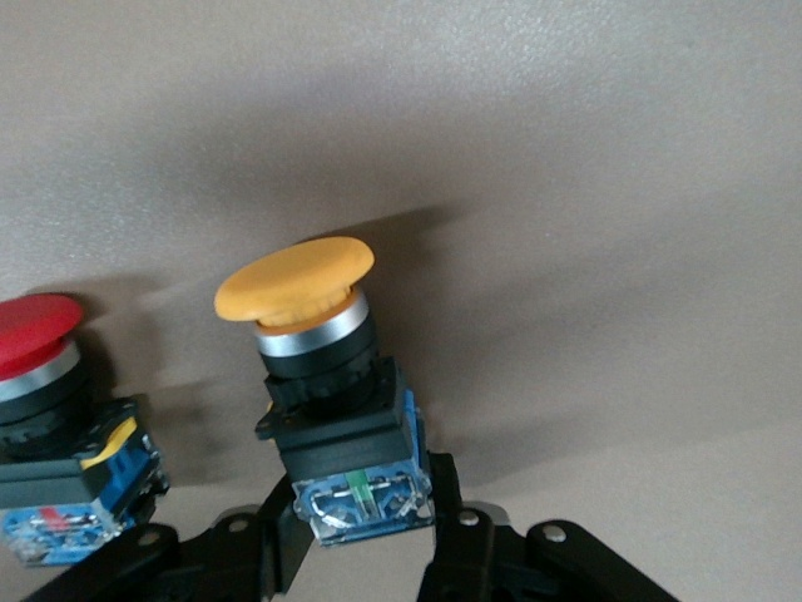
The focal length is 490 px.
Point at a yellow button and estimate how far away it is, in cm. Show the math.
Pixel: (293, 285)
Endpoints: (216, 311), (373, 259)
Span in the image = sqrt((373 - 216)^2 + (311 - 259)^2) = 165 px
True span: about 4.0 cm
Distance = focal length * true span / span in the image = 490 * 4.0 / 165 = 11.9 cm
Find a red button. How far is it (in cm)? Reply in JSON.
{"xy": [34, 320], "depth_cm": 13.0}
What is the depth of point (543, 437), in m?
0.160
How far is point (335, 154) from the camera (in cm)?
12.9
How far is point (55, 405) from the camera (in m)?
0.134
